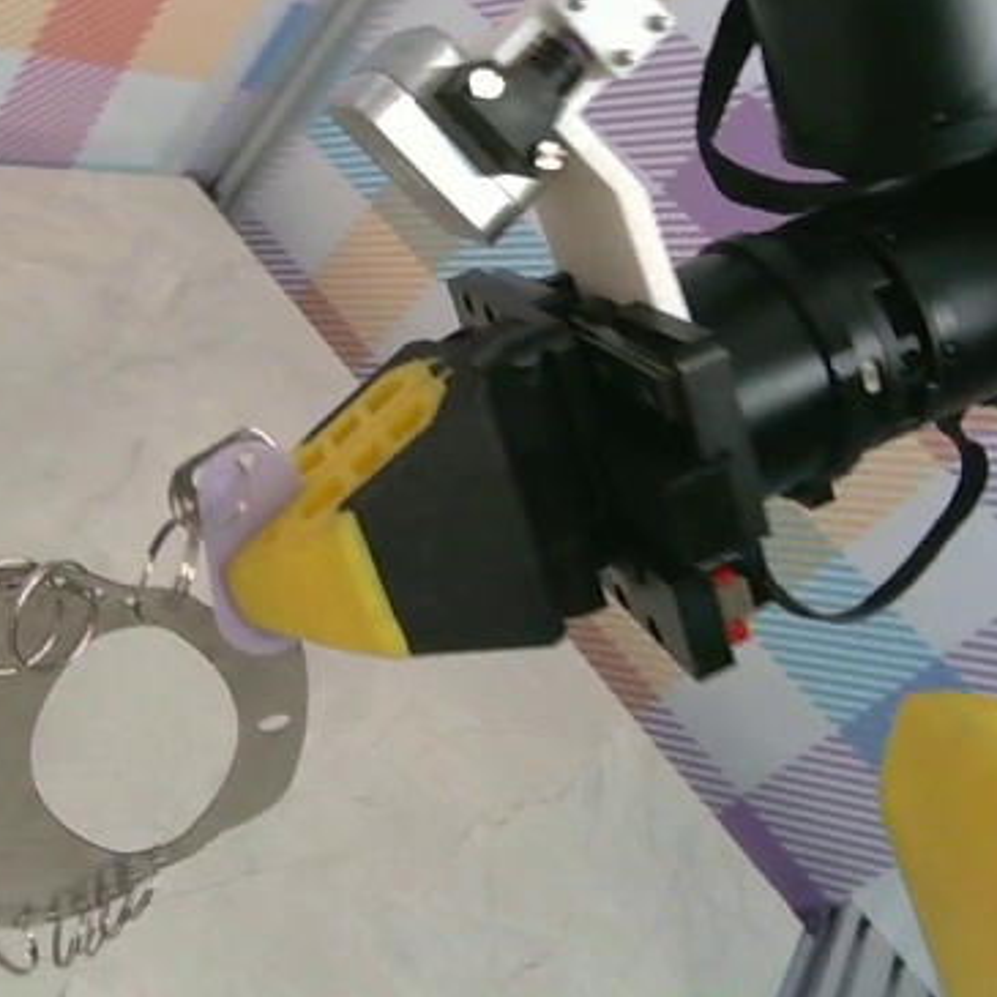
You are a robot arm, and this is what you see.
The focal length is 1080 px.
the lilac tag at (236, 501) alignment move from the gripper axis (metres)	0.03 to the left, 0.06 down
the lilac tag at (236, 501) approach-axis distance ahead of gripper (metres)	0.12
